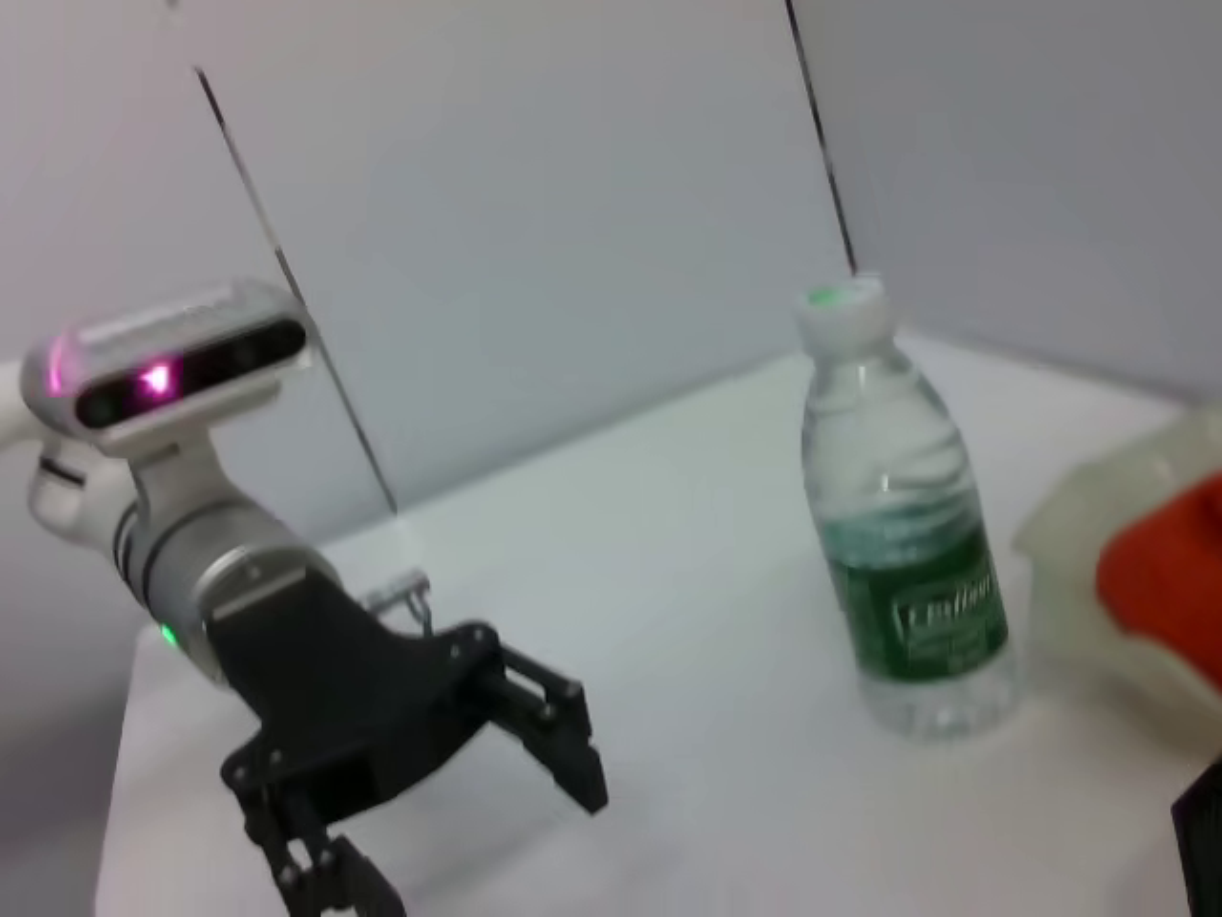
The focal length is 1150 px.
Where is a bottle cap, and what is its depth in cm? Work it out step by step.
Location: (846, 316)
Opposite edges: (800, 333), (889, 304)
Apparent size = √((889 − 800)² + (333 − 304)²) = 94 px
Real size ≈ 3.1 cm
Depth = focal length × real size ÷ apparent size = 1150 × 3.1 ÷ 94 = 37.9 cm
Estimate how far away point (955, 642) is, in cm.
42.0
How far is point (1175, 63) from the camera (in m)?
0.549
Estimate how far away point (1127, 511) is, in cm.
46.9
